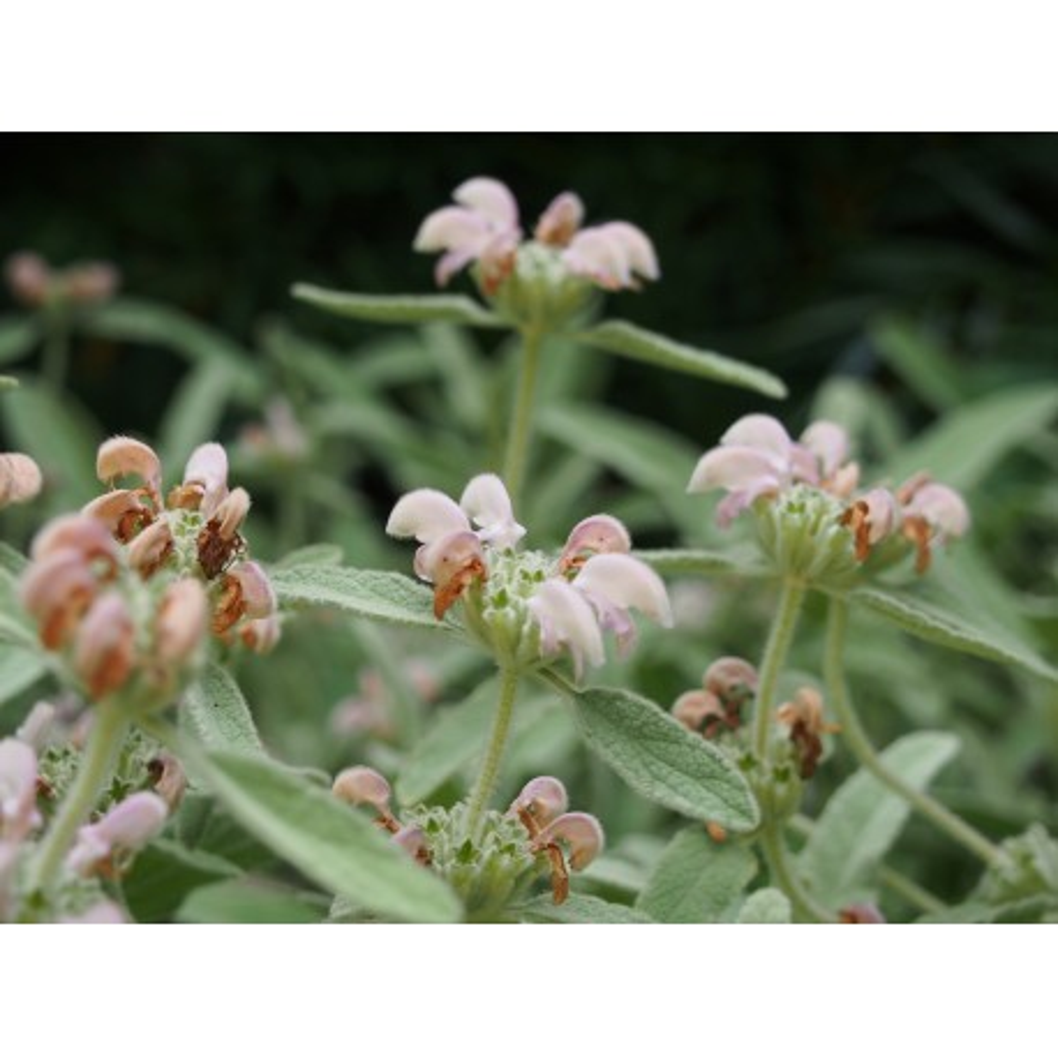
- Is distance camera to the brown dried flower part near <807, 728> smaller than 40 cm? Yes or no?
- No.
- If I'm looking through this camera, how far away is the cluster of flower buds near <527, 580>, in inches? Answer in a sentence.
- The distance from the camera to the cluster of flower buds near <527, 580> is 20.5 in.
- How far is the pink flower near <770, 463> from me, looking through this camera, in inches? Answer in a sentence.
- Relative to the camera, the pink flower near <770, 463> sits at a depth of 22.9 in.
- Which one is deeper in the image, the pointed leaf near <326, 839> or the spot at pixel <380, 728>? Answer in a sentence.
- Measured from the camera, the farther of the spot at pixel <380, 728> and the pointed leaf near <326, 839> is the spot at pixel <380, 728>.
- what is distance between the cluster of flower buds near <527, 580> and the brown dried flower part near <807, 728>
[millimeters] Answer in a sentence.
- In the real scene, the cluster of flower buds near <527, 580> and the brown dried flower part near <807, 728> are separated by 97 mm, point to point.
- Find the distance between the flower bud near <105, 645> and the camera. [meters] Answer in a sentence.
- In this image, the depth of the flower bud near <105, 645> is roughly 0.423 m.
